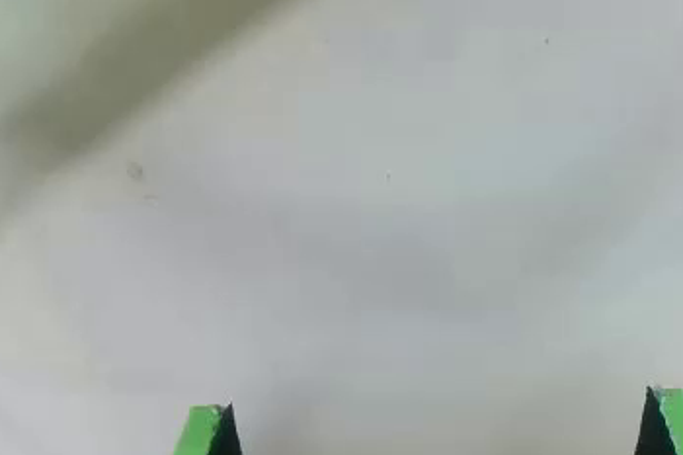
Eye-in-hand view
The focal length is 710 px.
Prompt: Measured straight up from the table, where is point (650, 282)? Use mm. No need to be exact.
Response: 0

